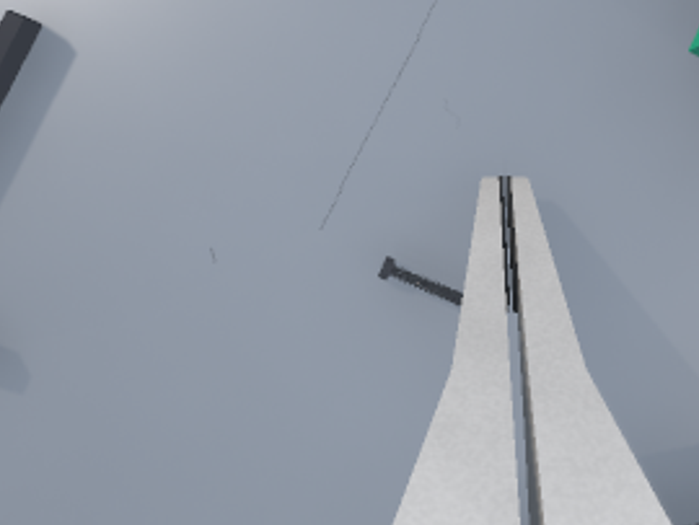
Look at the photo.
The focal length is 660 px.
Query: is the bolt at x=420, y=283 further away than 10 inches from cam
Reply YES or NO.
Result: NO
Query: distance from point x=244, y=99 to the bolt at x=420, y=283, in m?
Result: 0.053 metres
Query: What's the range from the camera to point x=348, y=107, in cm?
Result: 13.7 centimetres
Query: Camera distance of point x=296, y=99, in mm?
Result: 138 millimetres
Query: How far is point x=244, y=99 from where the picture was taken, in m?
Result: 0.140 metres
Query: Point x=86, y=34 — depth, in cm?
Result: 14.2 centimetres
